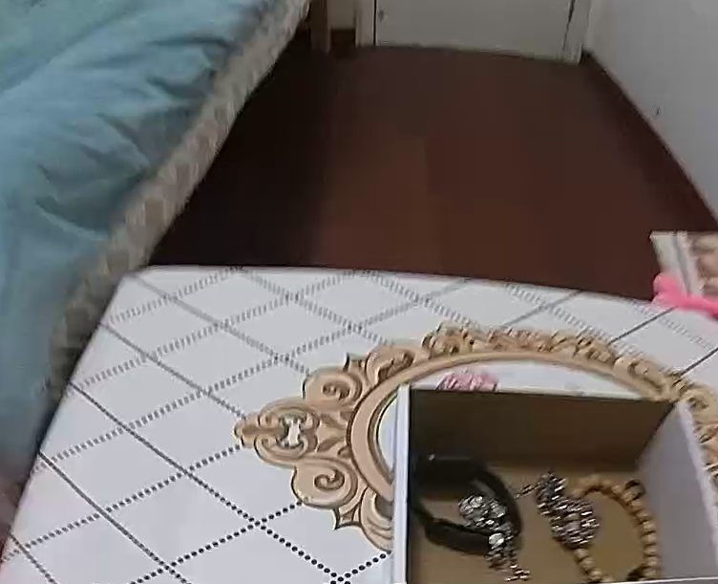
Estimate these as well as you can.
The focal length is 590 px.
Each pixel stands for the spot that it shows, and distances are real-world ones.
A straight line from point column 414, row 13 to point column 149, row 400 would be 223 cm long.
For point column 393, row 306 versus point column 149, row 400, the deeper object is point column 393, row 306.
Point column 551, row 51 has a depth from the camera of 227 cm.
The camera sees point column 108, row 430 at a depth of 39 cm.
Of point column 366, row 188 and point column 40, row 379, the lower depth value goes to point column 40, row 379.
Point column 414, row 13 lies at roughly 222 cm from the camera.
